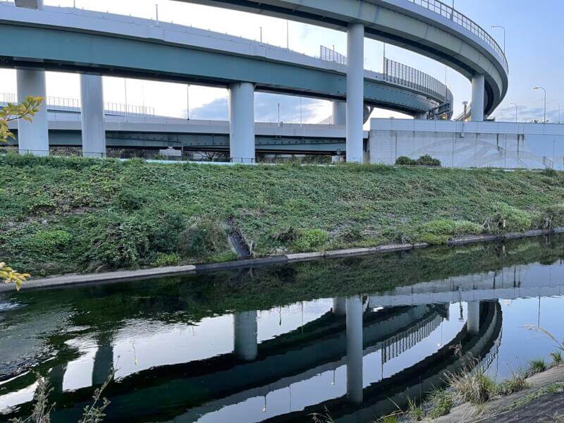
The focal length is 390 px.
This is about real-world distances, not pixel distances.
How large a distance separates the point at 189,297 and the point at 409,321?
215 inches

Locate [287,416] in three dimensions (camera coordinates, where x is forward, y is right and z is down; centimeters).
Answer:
(504, 7, 267)

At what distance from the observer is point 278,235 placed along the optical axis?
612 inches

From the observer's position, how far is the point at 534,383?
190 inches

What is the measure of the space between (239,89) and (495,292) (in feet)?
75.0

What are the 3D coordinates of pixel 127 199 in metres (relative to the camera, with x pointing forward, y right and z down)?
(15.53, -6.19, -0.47)

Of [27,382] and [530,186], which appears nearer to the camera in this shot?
[27,382]

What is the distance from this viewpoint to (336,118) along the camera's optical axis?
5378 centimetres

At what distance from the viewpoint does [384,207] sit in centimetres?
2044

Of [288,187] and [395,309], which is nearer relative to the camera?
[395,309]

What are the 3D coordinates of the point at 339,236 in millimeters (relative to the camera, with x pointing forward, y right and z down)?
(16641, 2473, 1077)

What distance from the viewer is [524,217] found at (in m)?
21.5

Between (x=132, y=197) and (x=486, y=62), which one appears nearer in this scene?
(x=132, y=197)

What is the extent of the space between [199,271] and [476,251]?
452 inches

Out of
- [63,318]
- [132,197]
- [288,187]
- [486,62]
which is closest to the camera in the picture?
[63,318]

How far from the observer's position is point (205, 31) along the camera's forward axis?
95.0ft

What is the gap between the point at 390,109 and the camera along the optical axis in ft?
164

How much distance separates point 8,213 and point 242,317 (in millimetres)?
10384

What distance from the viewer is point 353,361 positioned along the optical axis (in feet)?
21.9

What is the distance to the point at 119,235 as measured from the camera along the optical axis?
12805 mm

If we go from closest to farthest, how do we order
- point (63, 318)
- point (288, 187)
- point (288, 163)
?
1. point (63, 318)
2. point (288, 187)
3. point (288, 163)

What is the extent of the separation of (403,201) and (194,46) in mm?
16773

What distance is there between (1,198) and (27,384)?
11.4m
